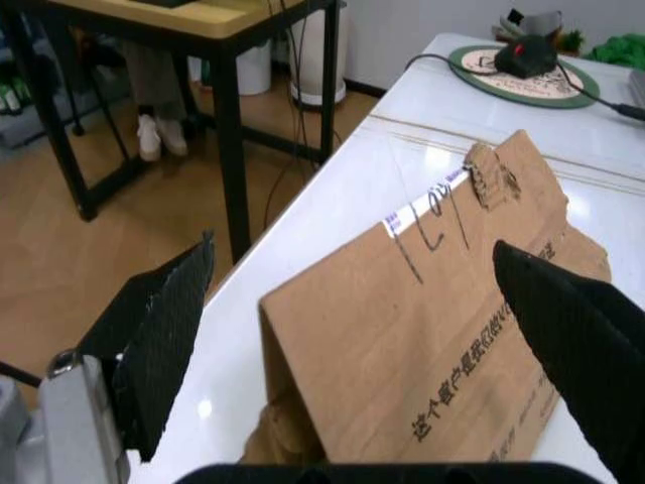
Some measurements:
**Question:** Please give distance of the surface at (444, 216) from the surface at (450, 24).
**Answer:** Roughly 2253 millimetres

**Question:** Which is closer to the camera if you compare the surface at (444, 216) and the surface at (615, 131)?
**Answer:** The surface at (444, 216)

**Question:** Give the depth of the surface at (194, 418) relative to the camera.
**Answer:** Roughly 161 millimetres

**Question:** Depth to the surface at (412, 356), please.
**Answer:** Roughly 123 millimetres

